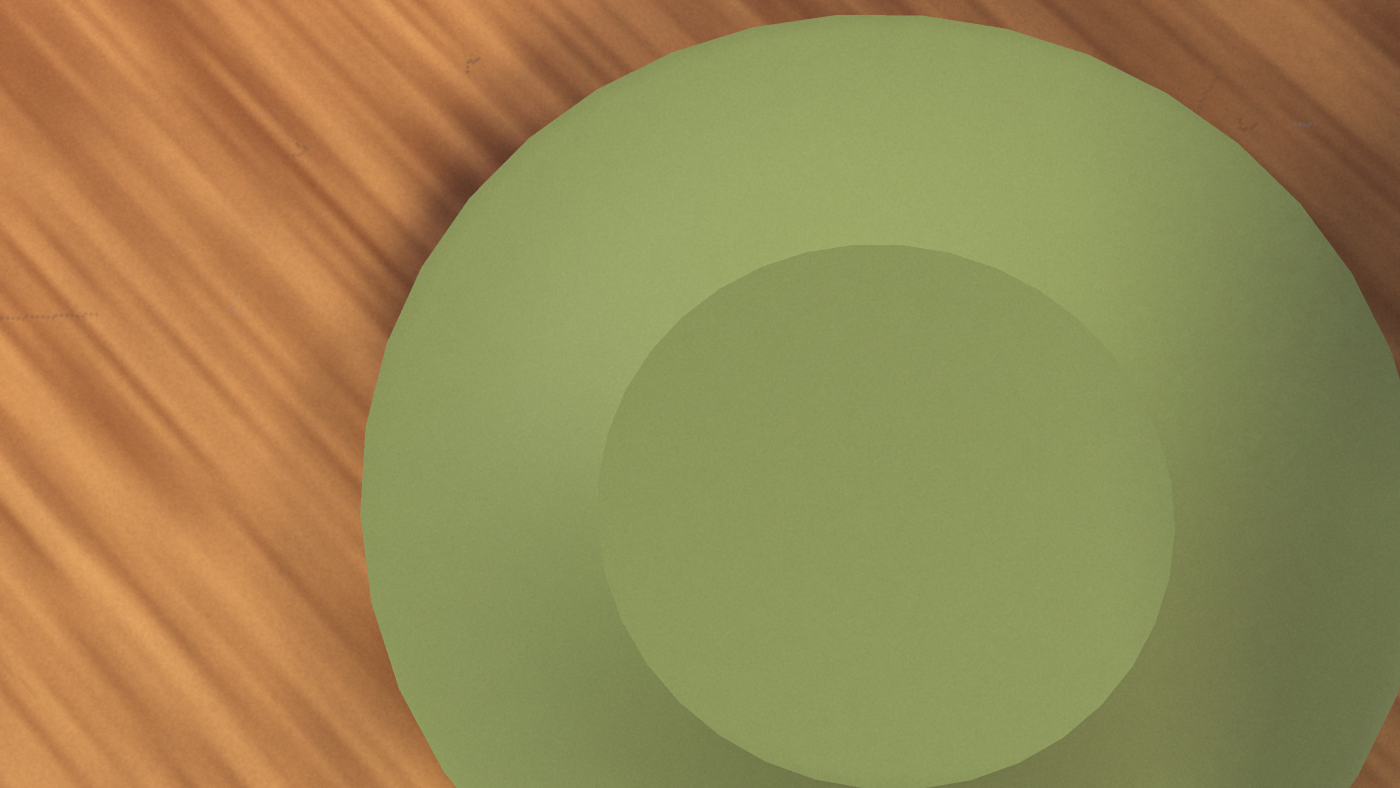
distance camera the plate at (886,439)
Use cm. 38.4 cm
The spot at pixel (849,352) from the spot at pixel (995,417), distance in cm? 2.6 cm
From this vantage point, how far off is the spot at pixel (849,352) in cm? 38.9 cm
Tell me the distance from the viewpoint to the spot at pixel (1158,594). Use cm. 37.4 cm
